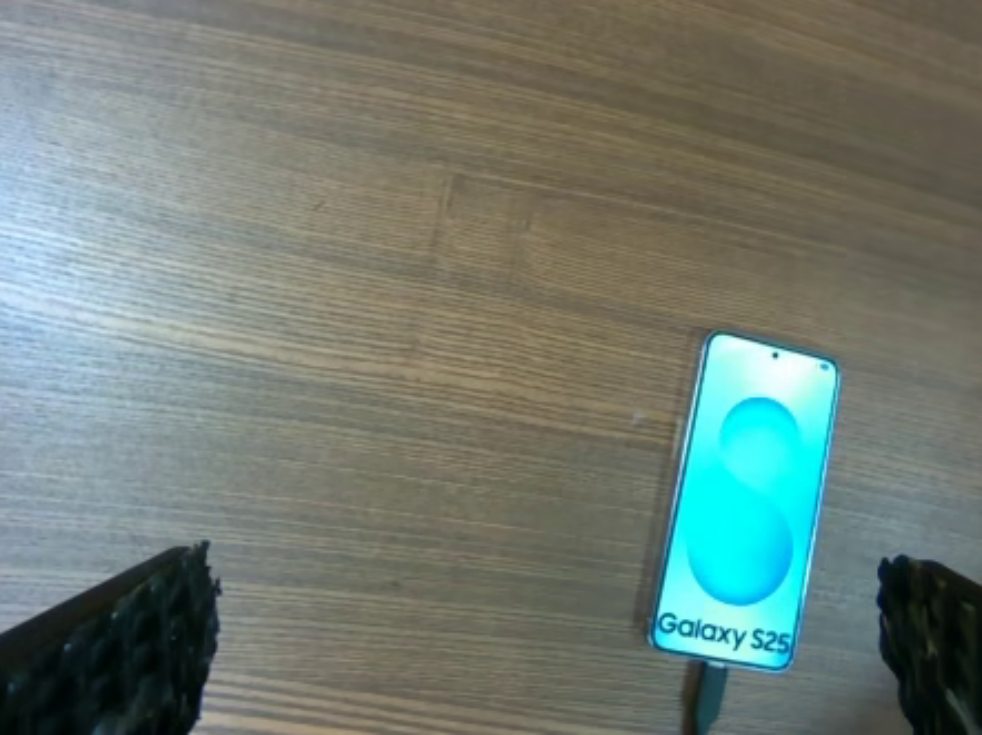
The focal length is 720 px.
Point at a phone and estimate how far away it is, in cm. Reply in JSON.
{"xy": [732, 589], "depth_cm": 32.4}
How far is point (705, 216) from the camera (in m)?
0.349
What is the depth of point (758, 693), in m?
0.329
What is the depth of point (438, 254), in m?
0.319
